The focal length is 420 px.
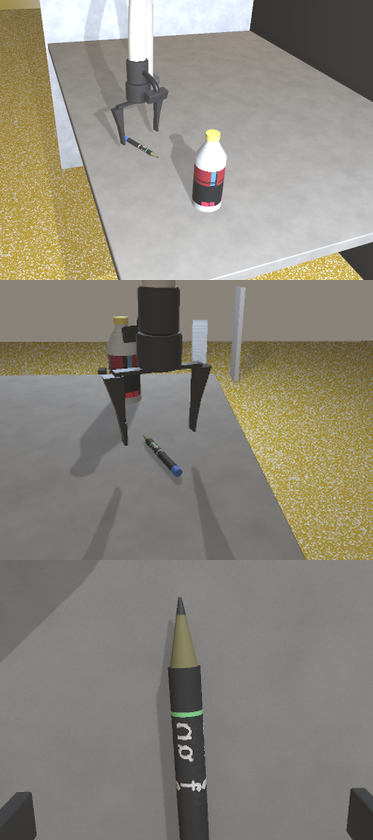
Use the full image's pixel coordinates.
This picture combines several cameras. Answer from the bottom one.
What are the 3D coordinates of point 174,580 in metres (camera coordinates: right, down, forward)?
(-0.004, -0.045, 0.164)

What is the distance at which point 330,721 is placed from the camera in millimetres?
172

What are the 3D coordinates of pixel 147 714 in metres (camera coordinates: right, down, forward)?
(-0.016, 0.006, 0.173)

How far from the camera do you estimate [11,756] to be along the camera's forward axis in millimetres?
177

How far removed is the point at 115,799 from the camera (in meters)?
0.18

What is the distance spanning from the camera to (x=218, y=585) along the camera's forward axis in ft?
0.54

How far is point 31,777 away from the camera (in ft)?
0.58

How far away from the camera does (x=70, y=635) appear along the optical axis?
16.8cm

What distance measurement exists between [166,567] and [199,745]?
6.9 centimetres

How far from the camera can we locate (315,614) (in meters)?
0.17

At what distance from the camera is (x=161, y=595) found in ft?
0.54
